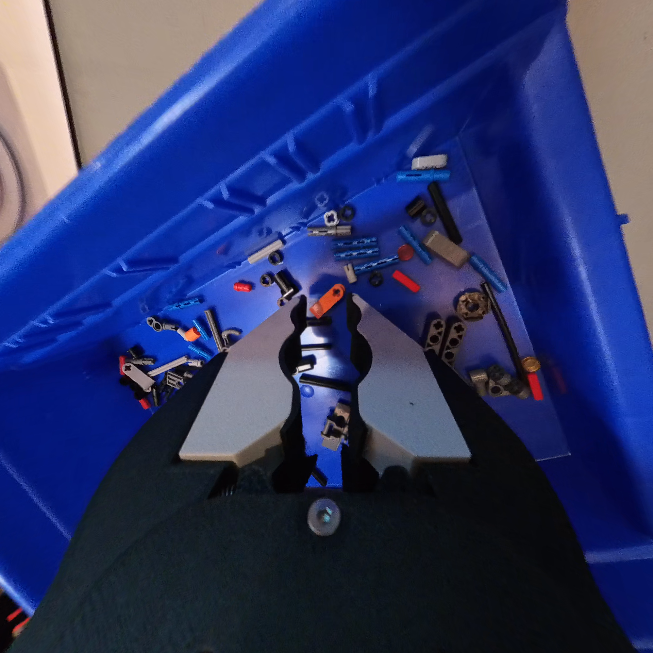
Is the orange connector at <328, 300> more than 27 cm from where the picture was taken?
No.
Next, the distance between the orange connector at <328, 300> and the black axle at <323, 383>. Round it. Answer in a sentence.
The orange connector at <328, 300> and the black axle at <323, 383> sit about 5 cm from each other.
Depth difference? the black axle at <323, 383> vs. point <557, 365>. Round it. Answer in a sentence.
Compared with point <557, 365>, the black axle at <323, 383> is farther from the lens by 4 cm.
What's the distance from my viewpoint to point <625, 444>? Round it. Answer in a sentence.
From where the picture was taken, point <625, 444> is about 11 cm away.
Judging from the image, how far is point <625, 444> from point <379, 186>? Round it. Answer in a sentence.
Between point <625, 444> and point <379, 186>, the distance is 15 cm.
